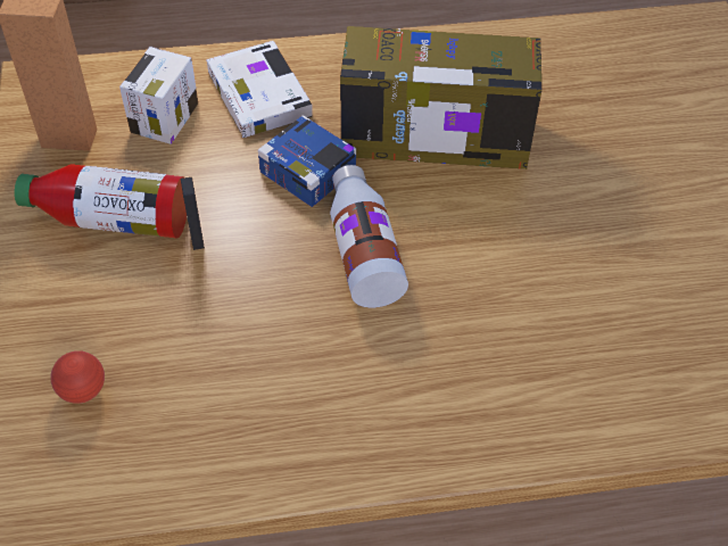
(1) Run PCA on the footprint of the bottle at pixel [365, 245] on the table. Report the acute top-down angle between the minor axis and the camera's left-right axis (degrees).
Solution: 13 deg
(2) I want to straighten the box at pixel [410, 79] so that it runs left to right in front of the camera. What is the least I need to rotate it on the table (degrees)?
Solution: 5 deg
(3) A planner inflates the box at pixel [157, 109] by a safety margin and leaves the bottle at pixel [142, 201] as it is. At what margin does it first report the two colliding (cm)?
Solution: 7.5 cm
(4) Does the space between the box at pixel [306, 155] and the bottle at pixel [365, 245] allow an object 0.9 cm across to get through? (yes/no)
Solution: no
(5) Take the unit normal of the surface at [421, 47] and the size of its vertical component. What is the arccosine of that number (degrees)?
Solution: 0 deg
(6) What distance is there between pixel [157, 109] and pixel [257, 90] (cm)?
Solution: 11.1 cm
